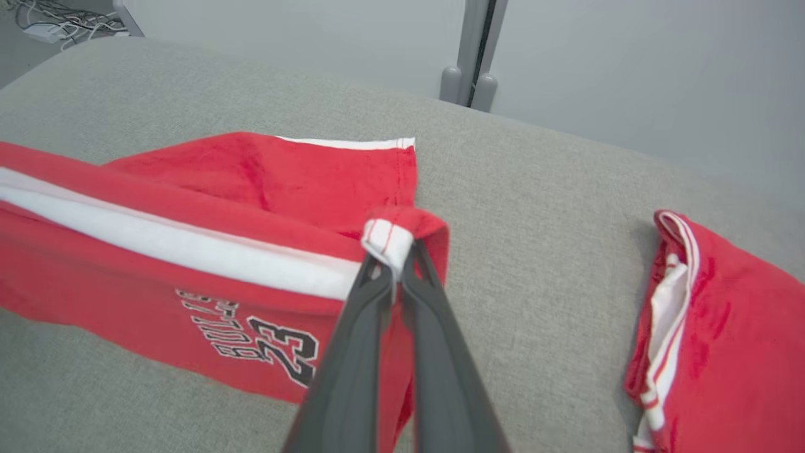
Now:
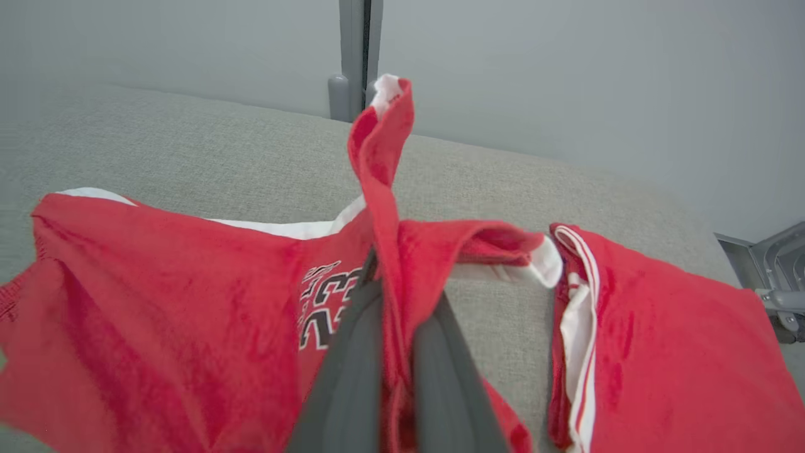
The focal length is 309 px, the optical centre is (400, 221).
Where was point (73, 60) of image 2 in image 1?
[236, 44]
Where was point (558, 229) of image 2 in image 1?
[664, 213]
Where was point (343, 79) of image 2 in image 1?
[457, 71]
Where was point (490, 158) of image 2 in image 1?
[598, 149]
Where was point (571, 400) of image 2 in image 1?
[651, 360]
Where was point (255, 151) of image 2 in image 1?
[389, 121]
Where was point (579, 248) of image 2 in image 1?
[682, 231]
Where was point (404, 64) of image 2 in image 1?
[518, 59]
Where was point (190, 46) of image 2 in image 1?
[330, 36]
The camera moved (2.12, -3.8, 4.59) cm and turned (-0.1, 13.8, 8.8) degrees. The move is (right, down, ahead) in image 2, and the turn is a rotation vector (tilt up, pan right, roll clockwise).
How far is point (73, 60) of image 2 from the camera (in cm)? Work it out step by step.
In image 1: (236, 44)
Lens distortion: too large to triangulate
Depth by eye ≈ 59.0 cm
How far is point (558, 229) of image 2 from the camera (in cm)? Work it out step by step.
In image 1: (664, 213)
Lens distortion: small
Without the rotation = (664, 213) rotated by (0.1, -13.8, -8.8) degrees = (552, 185)
Parallax in y = 185 - 229 = -44 px
Pixels from centre = 185 - 221 = -36 px
Depth = (focal length * move down - pixels from centre * move ahead) / parallax = (309 * (-3.8) - (-36) * 4.59) / (-44) = (-1174.2 - (-165.24)) / (-44) = -1008.96 / (-44) = 22.9 cm
